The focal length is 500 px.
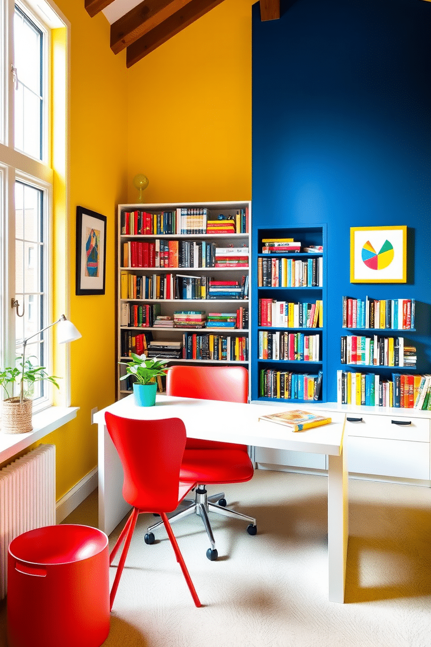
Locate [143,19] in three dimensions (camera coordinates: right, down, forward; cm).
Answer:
(-58, -244, 395)

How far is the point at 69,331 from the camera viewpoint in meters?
2.63

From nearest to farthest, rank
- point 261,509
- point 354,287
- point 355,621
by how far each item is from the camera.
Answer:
point 355,621, point 261,509, point 354,287

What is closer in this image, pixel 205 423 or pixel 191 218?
pixel 205 423

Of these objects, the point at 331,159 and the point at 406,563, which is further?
the point at 331,159

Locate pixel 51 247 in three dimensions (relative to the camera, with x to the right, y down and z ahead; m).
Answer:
(-1.07, -0.50, 3.20)

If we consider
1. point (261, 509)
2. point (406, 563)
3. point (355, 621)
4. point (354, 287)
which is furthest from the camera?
point (354, 287)

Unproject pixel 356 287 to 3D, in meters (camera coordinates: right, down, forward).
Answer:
(1.15, -0.30, 4.07)

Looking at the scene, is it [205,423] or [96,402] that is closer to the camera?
[205,423]

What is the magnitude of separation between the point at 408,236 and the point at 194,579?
9.68ft

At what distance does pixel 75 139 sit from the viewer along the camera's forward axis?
339 cm

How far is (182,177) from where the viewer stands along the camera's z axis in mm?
4555

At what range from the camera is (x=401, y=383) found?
3895 millimetres

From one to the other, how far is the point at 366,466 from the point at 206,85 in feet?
11.6

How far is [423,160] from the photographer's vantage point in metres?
3.92

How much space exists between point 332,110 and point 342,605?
3.55 m

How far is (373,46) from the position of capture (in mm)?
3986

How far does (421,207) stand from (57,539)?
3453 mm

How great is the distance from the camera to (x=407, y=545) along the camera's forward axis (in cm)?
295

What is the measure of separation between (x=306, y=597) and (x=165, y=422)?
1.17m

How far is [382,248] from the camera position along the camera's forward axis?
13.0 ft

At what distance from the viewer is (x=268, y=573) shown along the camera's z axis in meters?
2.65

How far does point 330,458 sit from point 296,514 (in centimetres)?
108
